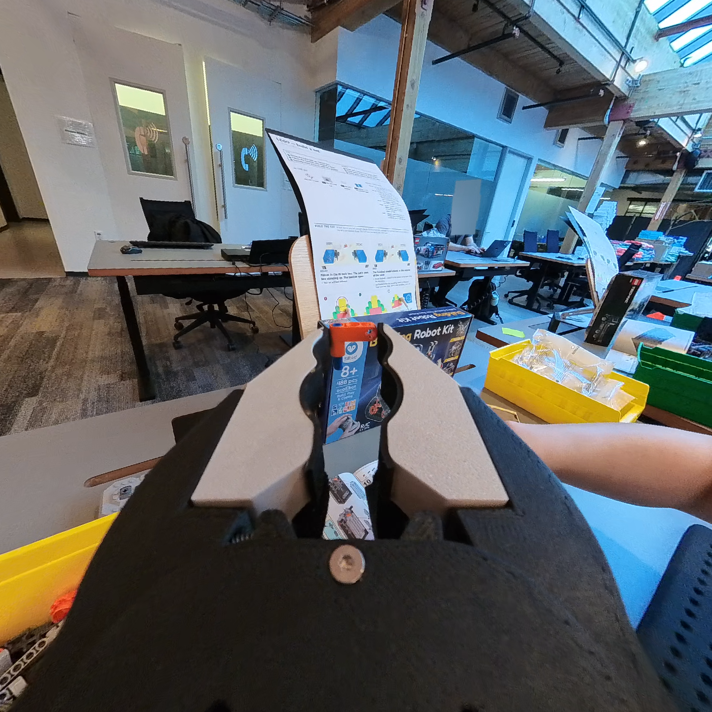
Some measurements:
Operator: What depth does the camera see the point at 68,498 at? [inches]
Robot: Roughly 16 in from the viewpoint.
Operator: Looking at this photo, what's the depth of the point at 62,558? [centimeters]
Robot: I'd say 27 cm.
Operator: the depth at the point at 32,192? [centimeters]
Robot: The depth is 387 cm.
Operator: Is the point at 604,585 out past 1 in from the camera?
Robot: yep
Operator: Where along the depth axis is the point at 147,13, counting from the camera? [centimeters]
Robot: That's 293 cm.
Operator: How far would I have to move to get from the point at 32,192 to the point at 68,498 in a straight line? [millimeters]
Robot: Around 5640 mm.
